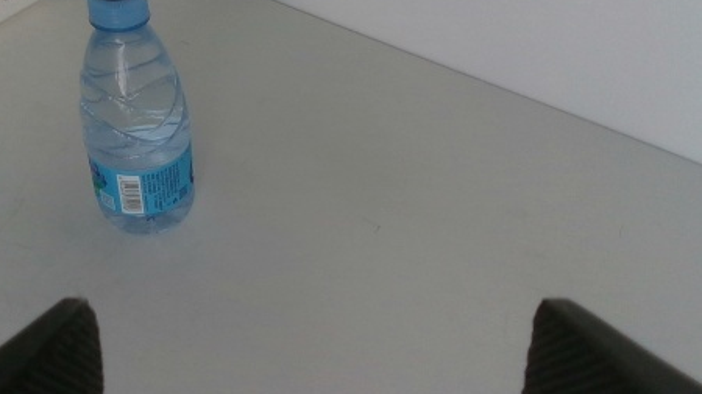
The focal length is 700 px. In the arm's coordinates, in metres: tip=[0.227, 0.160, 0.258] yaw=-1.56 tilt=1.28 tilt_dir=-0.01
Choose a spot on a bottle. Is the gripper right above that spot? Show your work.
Bottle: at (133, 103)
Where the gripper would land: below the picture
Error right in the picture: about -0.086 m
Error up in the picture: about 0.266 m
Picture right, in the arm's axes = (cos(yaw), sin(yaw)) = (cos(-1.56), sin(-1.56)) = (0.011, -1.000)
Picture up, in the arm's axes = (-sin(yaw), cos(yaw)) = (1.000, 0.011)
Move = error right * picture right + error up * picture up = -0.086 * (0.011, -1.000) + 0.266 * (1.000, 0.011) = (0.265, 0.089) m
Target = tip + move = (0.227, 0.160) + (0.265, 0.089) = (0.492, 0.249) m
Length of the move = sqrt(0.265^2 + 0.089^2) = 0.280 m
Lined up (within 0.02 m)? 0.280 >= 0.02, so no
